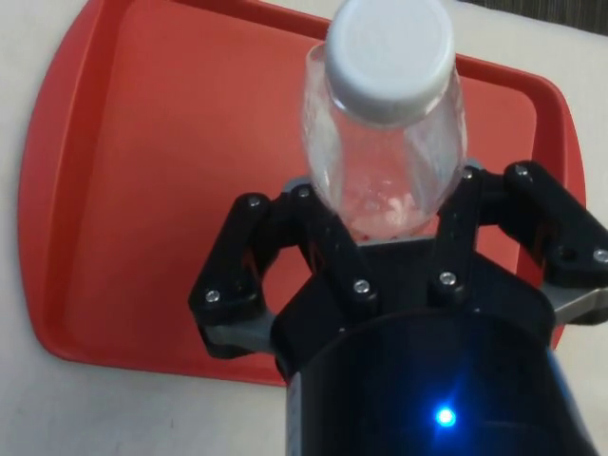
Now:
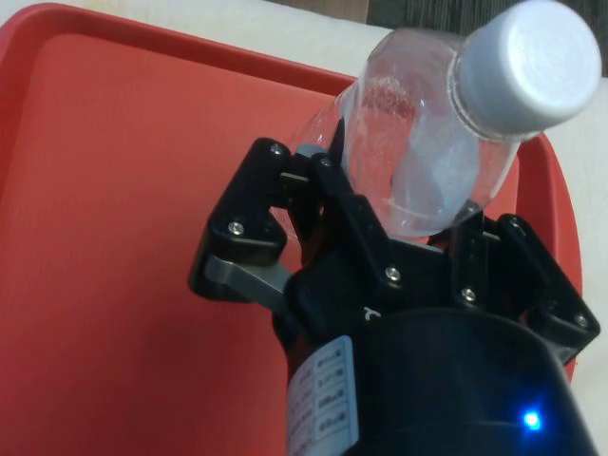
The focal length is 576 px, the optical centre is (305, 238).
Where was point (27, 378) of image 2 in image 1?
[122, 288]
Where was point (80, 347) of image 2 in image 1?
[163, 264]
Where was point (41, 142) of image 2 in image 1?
[128, 92]
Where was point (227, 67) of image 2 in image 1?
[282, 28]
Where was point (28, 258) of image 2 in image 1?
[120, 191]
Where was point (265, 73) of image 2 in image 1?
[315, 34]
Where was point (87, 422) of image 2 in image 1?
[170, 324]
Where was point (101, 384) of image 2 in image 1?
[180, 294]
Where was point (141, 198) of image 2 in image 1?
[210, 142]
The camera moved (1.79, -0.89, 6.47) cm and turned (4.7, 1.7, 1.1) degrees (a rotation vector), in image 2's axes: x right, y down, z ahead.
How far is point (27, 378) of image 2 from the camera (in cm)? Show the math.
Match in image 1: (122, 288)
Lens distortion: small
With the camera's turn undone = (122, 288) rotated by (-4.7, -1.7, -1.1) degrees = (102, 341)
Parallax in x = 102 - 27 = 75 px
Pixels from centre = 102 - 305 = -203 px
Depth = (focal length * move right - pixels from centre * move ahead) / parallax = (576 * 1.79 - (-203) * 6.47) / 75 = (1031.04 - (-1313.41)) / 75 = 2344.45 / 75 = 31.3 cm
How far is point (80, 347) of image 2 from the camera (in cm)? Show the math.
Match in image 1: (163, 264)
Lens distortion: small
With the camera's turn undone = (163, 264) rotated by (-4.7, -1.7, -1.1) degrees = (145, 315)
Parallax in x = 145 - 80 = 65 px
Pixels from centre = 145 - 305 = -160 px
Depth = (focal length * move right - pixels from centre * move ahead) / parallax = (576 * 1.79 - (-160) * 6.47) / 65 = (1031.04 - (-1035.2)) / 65 = 2066.24 / 65 = 31.8 cm
